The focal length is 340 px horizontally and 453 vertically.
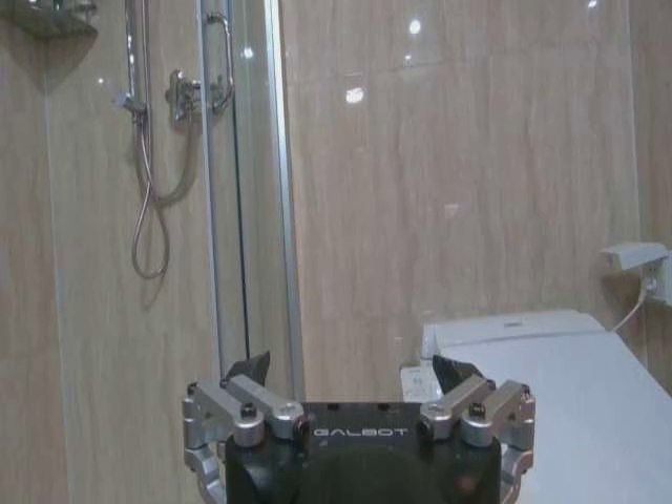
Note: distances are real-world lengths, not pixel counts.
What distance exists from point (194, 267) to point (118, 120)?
0.468 metres

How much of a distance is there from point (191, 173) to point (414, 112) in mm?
713

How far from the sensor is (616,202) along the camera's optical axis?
94.2 cm

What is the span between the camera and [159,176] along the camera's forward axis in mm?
1077

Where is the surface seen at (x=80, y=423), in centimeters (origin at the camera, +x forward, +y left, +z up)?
(106.8, 82.6, -39.1)

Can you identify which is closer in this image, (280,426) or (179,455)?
(280,426)

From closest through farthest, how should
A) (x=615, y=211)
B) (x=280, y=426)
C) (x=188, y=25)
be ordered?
(x=280, y=426), (x=615, y=211), (x=188, y=25)

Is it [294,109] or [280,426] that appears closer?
[280,426]

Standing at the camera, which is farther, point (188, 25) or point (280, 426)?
point (188, 25)

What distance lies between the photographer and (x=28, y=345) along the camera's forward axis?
1.002m

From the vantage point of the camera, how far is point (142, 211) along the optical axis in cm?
107.1

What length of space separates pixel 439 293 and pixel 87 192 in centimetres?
116.6

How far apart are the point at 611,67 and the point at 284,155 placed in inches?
38.49

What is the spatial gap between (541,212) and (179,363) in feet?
3.758

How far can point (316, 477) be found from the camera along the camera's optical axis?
0.100 m

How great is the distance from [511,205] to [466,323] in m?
0.311

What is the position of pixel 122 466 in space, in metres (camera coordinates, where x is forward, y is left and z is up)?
(1.049, 0.679, -0.485)

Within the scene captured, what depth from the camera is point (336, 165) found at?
3.407 feet

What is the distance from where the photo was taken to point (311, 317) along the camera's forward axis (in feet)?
3.365

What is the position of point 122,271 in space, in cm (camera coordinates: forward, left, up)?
(108.0, 69.9, -2.6)

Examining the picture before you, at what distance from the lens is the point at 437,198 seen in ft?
3.291

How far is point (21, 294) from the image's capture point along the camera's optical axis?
987 mm

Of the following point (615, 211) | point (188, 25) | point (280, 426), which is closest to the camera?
point (280, 426)
